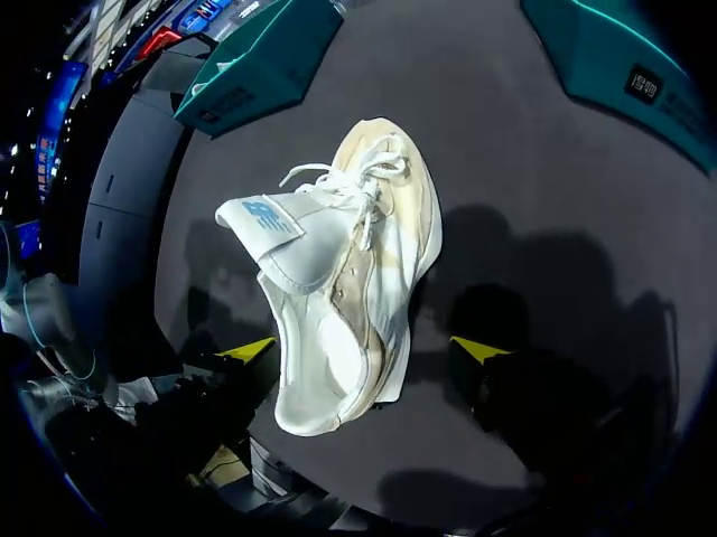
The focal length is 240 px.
Operator: How far apart, point to point, are the spot at x=369, y=415 and the tongue near x=272, y=218? (Unit: cm)
Robot: 23.6 cm
Operator: How far is the spot at x=307, y=366 from me, looking through this camera? (Unit: cm)
Robot: 17.3 cm
Operator: Looking at this photo, is the spot at x=167, y=255 or the tongue near x=272, y=218 farther from where the picture was taken?
Robot: the spot at x=167, y=255
Operator: How far back from the lens is the spot at x=369, y=415? (Unit: cm)
Robot: 22.7 cm
Operator: From the camera's point of view, is the spot at x=169, y=301 or the spot at x=216, y=203 farther away?
Robot: the spot at x=169, y=301
Operator: Guess how far the spot at x=425, y=150 is from the lens. (Unit: cm)
Robot: 23.5 cm
Operator: Any idea how far the spot at x=169, y=301 is from the spot at x=307, y=366? (Unit: cm)
Robot: 62.6 cm
Operator: Distance of the spot at x=417, y=309 from the lens? (Unit: cm)
Robot: 22.2 cm
